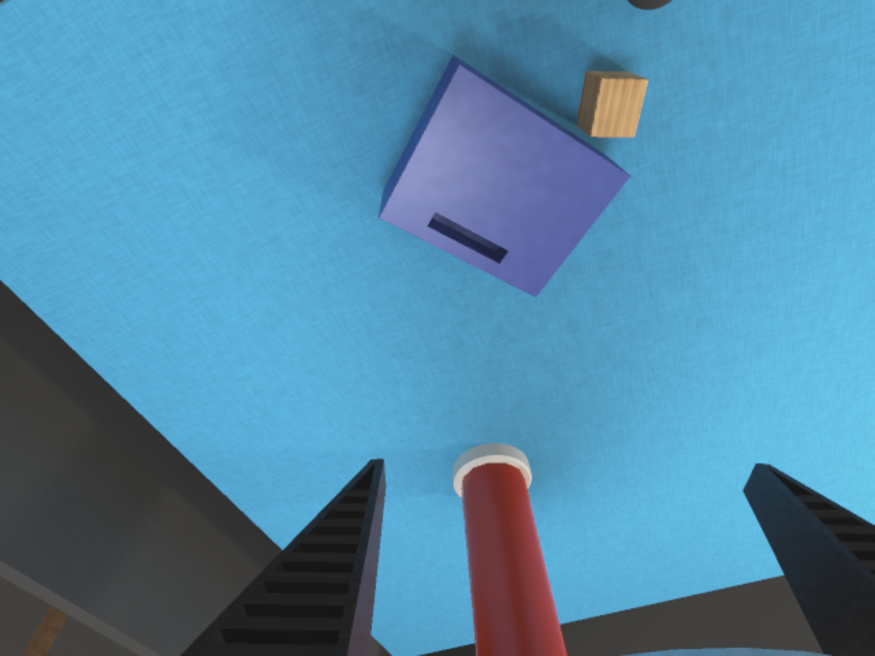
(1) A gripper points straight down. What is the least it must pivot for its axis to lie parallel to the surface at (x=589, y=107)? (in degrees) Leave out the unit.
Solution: 1
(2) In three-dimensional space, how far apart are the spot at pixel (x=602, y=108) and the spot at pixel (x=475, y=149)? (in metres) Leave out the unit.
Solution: 0.089
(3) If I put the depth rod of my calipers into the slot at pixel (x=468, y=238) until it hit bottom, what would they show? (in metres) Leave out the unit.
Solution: 0.021
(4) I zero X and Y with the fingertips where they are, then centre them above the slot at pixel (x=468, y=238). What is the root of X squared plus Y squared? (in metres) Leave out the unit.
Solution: 0.047
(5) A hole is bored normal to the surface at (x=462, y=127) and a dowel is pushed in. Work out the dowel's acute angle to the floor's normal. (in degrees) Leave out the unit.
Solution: 0
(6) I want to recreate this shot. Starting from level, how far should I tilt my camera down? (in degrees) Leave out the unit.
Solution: 55
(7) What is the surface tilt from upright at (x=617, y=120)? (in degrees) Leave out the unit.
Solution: 90
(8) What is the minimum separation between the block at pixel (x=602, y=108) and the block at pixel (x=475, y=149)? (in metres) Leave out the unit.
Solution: 0.005
